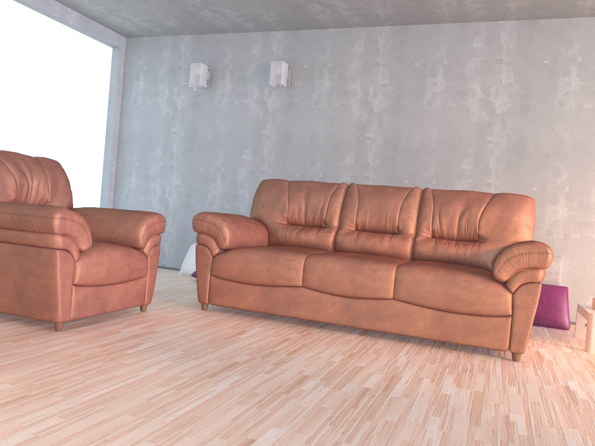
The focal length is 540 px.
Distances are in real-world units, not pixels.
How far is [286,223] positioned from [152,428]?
8.50 ft

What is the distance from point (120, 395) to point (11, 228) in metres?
1.26

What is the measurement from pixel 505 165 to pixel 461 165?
36 centimetres

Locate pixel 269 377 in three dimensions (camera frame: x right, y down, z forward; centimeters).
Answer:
(-12, 64, 223)

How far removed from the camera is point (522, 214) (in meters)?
3.56

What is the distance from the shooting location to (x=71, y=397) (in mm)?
1812

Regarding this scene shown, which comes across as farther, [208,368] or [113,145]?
[113,145]

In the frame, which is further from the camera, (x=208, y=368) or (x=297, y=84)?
(x=297, y=84)

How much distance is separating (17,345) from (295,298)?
5.07 feet

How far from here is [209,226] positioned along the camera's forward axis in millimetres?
3504

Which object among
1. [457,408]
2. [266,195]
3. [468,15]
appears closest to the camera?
[457,408]

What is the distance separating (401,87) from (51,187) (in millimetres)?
3061

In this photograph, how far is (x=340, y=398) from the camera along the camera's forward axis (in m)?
2.04

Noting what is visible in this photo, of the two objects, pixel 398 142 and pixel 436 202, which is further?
pixel 398 142

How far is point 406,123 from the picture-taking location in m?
4.82

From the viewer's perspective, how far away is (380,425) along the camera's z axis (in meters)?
1.81

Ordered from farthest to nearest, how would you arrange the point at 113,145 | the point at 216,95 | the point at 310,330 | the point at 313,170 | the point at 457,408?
the point at 113,145, the point at 216,95, the point at 313,170, the point at 310,330, the point at 457,408

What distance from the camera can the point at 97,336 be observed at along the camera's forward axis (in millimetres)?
2635

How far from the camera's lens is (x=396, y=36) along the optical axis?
4.86 m

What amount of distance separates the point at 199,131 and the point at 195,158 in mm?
284

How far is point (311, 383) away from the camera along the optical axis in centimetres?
220

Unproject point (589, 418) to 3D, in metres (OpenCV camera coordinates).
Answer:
(1.12, 0.75, 2.07)

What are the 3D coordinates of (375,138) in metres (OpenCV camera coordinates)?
(0.71, -0.77, 4.91)
